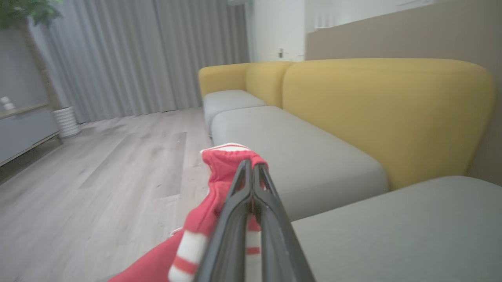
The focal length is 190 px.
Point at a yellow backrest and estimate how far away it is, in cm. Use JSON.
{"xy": [405, 107], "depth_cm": 63.5}
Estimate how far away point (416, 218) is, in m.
0.404
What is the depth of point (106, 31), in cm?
283.8
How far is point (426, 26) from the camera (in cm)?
77.2
